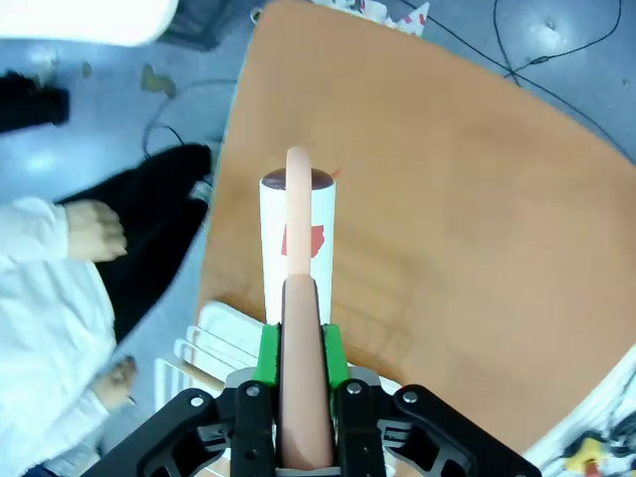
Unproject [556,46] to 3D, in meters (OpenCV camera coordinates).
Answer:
(0.728, -0.592, 0.829)

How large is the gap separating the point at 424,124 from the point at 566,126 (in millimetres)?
149

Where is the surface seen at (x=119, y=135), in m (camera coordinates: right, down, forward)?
(-0.776, -0.407, 1.234)

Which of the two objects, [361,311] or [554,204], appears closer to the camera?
[554,204]

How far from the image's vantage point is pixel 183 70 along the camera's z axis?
1.064m

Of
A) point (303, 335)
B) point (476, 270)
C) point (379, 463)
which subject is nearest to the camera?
point (379, 463)

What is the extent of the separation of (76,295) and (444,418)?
56.9cm

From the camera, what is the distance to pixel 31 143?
1.406 meters

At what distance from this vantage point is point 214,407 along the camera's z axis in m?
0.099

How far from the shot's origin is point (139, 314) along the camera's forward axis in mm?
650

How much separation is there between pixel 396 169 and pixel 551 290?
236 mm

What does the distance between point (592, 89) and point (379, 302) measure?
101.8 centimetres

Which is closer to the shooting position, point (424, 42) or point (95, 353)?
point (424, 42)

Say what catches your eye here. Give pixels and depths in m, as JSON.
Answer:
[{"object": "table", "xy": [448, 228], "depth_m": 0.378}, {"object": "lint roller", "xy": [295, 233], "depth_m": 0.155}]

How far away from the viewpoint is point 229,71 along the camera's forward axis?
1034 mm

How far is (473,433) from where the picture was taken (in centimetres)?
8.4

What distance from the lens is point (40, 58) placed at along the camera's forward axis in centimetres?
117.6

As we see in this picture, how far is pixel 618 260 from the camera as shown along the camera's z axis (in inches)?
12.57
